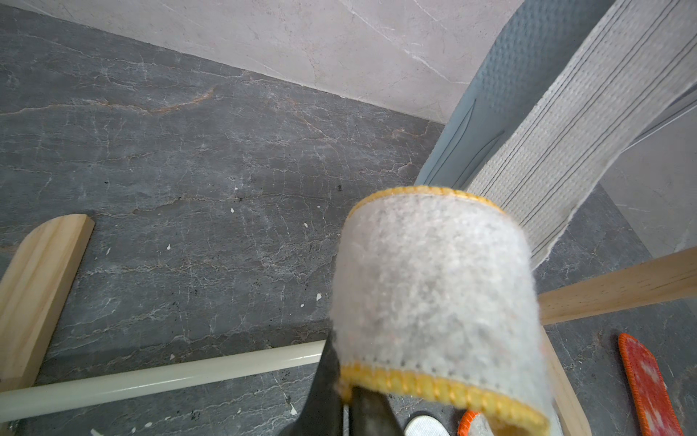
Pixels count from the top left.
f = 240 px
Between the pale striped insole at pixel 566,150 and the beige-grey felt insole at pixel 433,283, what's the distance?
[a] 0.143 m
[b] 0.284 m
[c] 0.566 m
a
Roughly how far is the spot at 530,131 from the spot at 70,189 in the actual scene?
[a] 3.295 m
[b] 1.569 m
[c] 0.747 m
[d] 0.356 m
d
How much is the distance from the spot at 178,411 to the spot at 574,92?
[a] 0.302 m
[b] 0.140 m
a
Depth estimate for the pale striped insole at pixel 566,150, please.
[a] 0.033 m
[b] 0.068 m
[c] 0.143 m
c
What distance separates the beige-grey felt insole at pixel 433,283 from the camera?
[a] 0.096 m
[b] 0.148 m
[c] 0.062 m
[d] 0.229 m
c
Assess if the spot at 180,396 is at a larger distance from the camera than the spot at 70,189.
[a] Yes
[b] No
b
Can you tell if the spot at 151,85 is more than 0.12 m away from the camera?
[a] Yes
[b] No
a
